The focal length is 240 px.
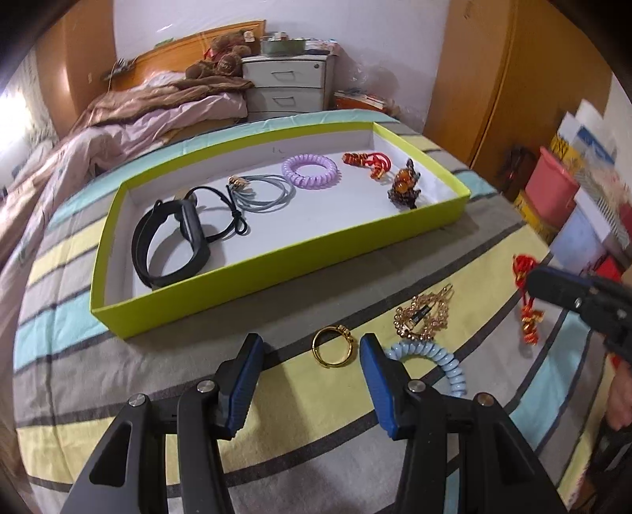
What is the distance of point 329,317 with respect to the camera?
0.439 feet

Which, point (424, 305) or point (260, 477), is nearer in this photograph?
point (260, 477)

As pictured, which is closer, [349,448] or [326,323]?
[349,448]

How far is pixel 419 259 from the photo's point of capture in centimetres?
16.0

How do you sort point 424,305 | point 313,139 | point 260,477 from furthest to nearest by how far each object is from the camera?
point 313,139, point 424,305, point 260,477

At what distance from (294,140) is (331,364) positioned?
214mm

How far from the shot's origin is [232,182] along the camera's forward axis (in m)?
0.181

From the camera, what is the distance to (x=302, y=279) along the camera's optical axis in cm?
14.7

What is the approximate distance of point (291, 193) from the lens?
0.630 ft

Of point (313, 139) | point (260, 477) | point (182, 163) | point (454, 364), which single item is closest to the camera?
point (260, 477)

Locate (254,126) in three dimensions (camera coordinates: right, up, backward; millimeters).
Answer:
(-82, 208, -283)

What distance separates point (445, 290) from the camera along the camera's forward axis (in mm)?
146

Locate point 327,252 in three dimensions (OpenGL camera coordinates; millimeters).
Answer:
(8, 14, -137)

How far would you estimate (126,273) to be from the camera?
14.1 centimetres

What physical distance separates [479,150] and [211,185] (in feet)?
2.944

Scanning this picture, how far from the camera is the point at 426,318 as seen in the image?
0.132m

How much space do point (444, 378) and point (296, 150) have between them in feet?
0.788

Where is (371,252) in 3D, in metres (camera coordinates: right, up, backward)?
(0.039, 0.016, -0.161)

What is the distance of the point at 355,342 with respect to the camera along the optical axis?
0.126 m

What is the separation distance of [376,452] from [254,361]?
0.074 metres

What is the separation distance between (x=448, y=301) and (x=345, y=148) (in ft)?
0.648

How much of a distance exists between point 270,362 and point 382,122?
0.378 metres

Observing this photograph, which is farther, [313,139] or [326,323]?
[313,139]
